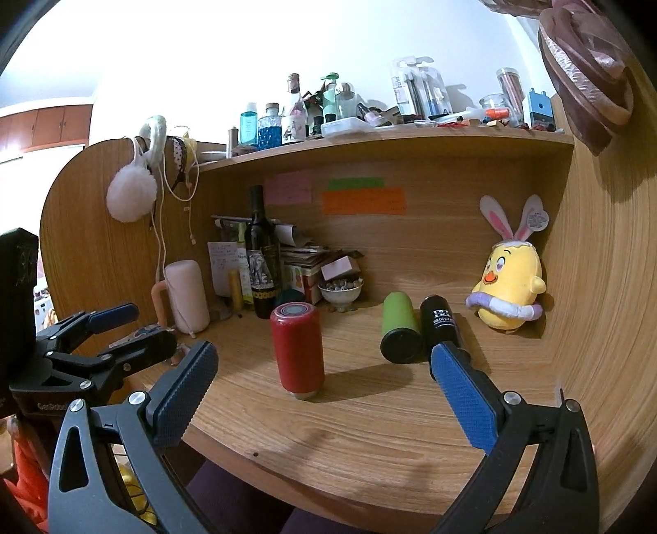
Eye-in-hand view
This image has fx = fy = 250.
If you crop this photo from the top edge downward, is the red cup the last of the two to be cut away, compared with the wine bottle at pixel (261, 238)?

Yes

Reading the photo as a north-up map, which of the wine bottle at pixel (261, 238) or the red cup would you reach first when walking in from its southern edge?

The red cup

